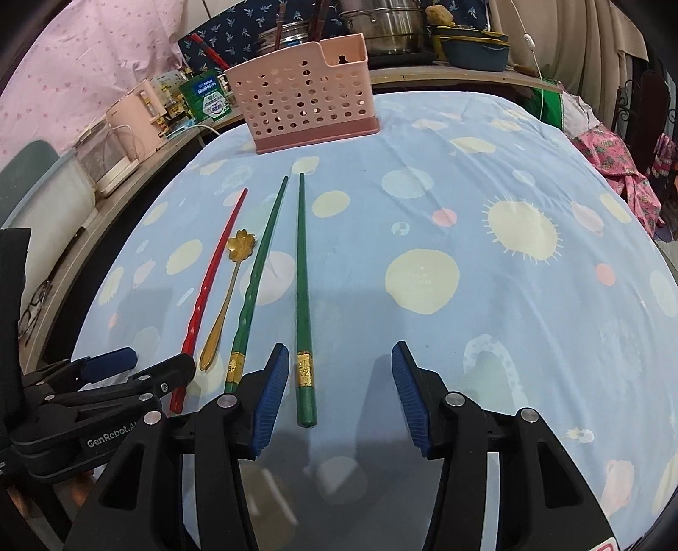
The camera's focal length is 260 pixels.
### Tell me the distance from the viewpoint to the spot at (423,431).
7.1 cm

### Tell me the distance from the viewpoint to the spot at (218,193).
29.4 cm

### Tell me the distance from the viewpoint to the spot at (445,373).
12.0 cm

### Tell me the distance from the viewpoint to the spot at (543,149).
21.9 cm

